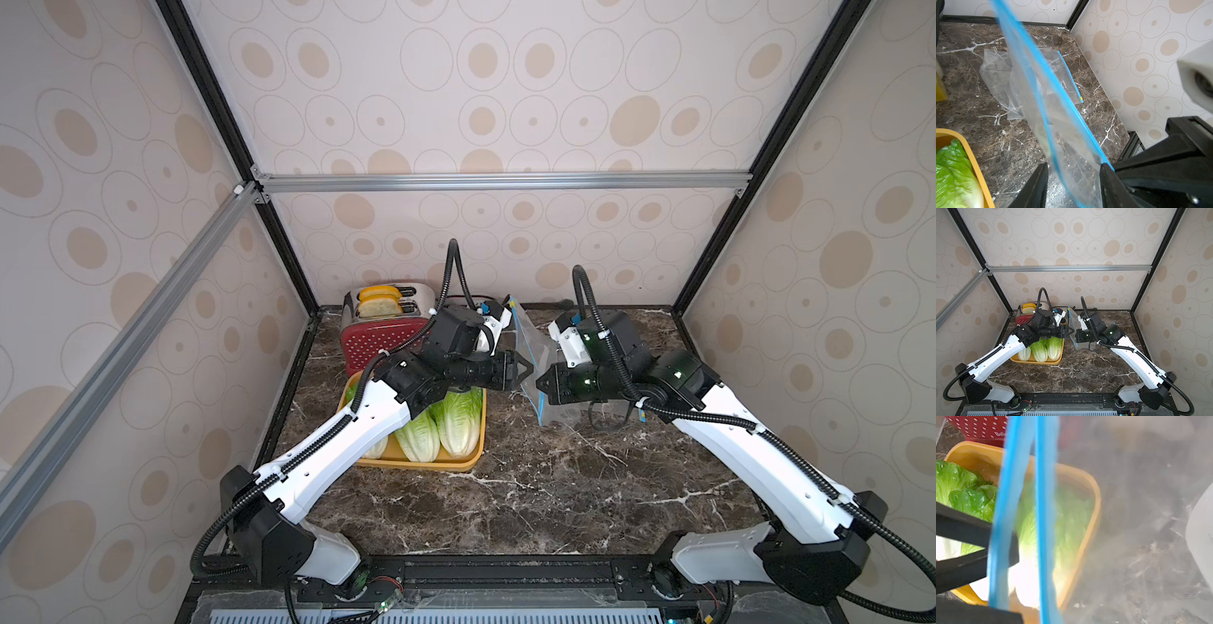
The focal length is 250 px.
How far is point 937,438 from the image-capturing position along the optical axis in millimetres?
705

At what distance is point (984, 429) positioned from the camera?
484 mm

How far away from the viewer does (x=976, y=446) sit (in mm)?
475

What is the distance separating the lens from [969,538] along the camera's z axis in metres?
0.11

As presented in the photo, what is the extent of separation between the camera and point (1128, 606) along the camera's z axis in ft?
1.19

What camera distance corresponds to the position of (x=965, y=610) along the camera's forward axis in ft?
0.23

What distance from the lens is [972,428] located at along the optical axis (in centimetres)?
49.1

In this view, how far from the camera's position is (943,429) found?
0.65m
